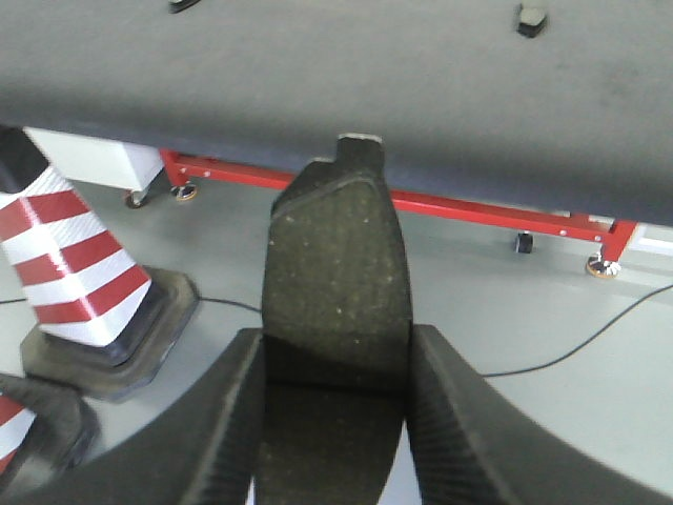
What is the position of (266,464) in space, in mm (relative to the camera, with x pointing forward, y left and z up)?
(124, 17, -54)

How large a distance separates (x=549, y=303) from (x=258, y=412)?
1.390 m

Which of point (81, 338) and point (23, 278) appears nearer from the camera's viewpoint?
point (23, 278)

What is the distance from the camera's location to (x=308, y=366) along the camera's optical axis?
118 mm

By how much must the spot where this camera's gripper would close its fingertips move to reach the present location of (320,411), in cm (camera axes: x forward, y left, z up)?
(0.1, 0.4, -1.0)

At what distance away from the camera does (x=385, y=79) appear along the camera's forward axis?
0.633m

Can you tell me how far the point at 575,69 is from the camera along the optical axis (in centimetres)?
62.3

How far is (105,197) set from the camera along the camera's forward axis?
1.820 metres

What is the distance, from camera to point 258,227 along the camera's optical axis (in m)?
1.639

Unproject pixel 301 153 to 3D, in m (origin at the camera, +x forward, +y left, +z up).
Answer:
(0.610, 0.043, 0.099)

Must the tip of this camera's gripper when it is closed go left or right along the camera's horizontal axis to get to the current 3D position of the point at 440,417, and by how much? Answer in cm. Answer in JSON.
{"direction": "right", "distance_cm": 1.9}

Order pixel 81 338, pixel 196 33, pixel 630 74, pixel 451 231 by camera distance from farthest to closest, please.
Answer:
1. pixel 451 231
2. pixel 81 338
3. pixel 196 33
4. pixel 630 74

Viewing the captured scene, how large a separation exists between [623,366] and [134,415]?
1144 millimetres

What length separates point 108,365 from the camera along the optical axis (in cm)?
125.7

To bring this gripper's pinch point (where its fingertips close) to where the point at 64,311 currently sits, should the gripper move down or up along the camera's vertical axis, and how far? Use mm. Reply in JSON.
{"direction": "down", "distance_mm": 137}

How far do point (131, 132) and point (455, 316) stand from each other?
0.963 meters

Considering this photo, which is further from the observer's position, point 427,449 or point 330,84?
point 330,84

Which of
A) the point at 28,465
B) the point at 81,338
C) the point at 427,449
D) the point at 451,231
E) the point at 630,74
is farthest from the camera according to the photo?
the point at 451,231

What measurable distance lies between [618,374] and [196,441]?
1348mm

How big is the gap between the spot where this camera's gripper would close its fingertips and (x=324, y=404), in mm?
9

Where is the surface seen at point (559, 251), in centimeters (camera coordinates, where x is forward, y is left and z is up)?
(149.0, -63.0, -4.2)

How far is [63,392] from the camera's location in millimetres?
1223

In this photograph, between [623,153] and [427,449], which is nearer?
[427,449]

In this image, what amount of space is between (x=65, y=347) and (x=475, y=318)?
3.346 feet

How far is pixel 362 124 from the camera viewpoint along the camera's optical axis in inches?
23.20

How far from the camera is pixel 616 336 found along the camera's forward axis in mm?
1278

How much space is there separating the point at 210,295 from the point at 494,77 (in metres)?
1.063
